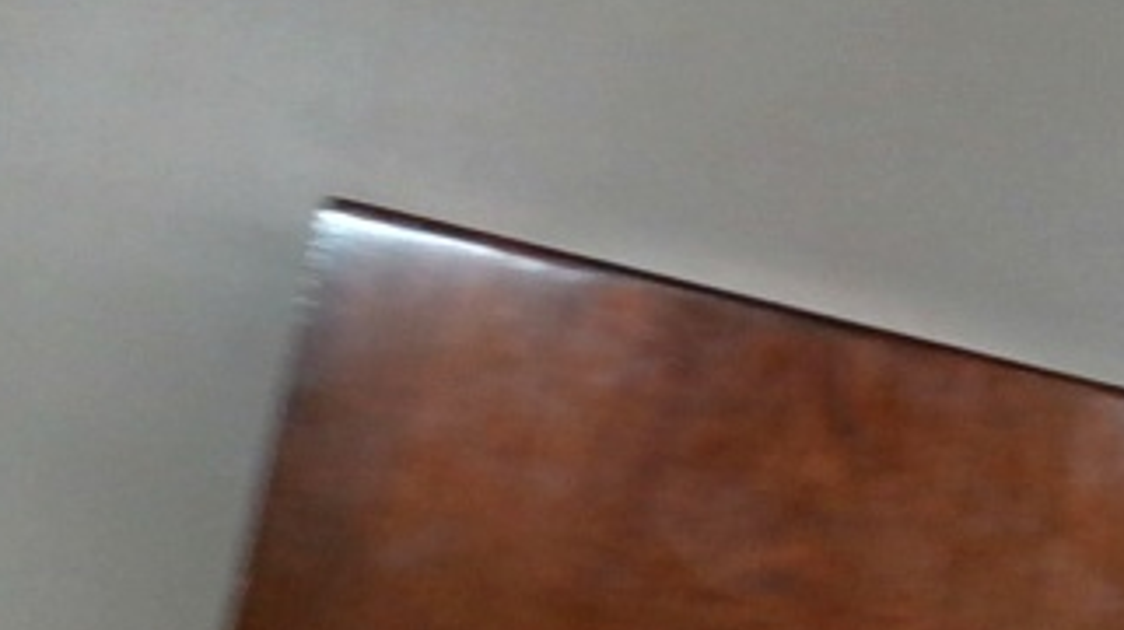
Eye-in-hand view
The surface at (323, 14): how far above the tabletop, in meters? 0.000
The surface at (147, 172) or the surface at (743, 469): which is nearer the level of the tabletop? surface at (147, 172)
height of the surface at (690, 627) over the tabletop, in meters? 0.212
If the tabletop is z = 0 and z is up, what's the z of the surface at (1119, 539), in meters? 0.213
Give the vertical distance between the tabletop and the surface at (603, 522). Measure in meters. 0.212
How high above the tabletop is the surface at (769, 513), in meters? 0.212
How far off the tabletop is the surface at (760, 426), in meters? 0.212
